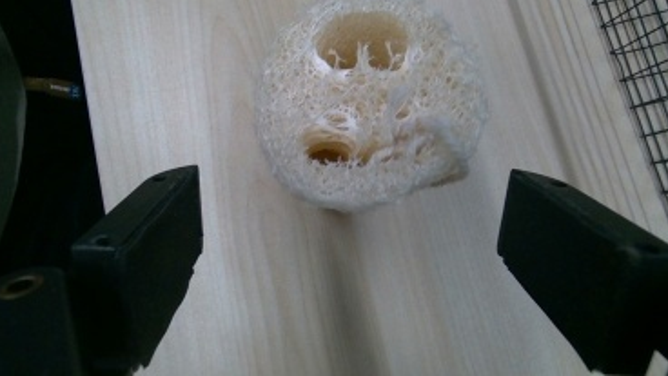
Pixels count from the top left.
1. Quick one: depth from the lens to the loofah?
About 10.2 cm.
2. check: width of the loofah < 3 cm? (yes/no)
No
